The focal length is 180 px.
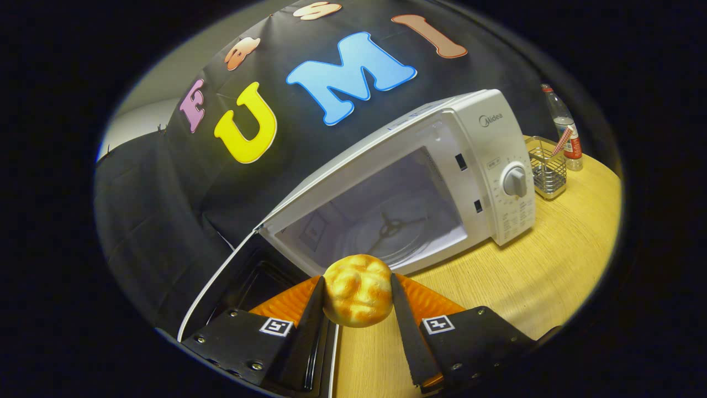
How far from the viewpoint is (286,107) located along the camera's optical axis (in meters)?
0.500

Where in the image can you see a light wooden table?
(552, 277)

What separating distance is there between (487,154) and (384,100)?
0.436m

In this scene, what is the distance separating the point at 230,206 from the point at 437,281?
2.855ft

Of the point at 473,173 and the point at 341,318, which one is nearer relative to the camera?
the point at 341,318

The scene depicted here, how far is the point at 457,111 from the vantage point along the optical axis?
0.126m

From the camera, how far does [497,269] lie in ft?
0.607

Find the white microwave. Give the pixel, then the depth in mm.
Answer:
[485,143], 136 mm

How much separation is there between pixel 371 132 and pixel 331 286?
51.4 cm

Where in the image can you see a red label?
[575,147]

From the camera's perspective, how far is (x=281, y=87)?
18.04 inches

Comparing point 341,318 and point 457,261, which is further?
point 457,261

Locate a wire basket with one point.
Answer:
[545,168]

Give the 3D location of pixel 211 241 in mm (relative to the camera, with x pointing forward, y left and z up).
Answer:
(704, 776, -216)

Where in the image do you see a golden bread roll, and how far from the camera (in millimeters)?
[357, 291], 125 millimeters

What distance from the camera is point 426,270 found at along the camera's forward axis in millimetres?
270

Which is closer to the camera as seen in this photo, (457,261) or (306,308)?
(306,308)

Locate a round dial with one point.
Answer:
(514, 182)

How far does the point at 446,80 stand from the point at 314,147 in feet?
1.657

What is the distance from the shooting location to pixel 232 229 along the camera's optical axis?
2.481 feet

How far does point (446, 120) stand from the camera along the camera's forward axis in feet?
0.477

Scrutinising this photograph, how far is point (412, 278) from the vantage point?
0.273 metres

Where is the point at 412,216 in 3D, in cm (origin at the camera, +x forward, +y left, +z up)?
(34.9, -10.8, -2.5)
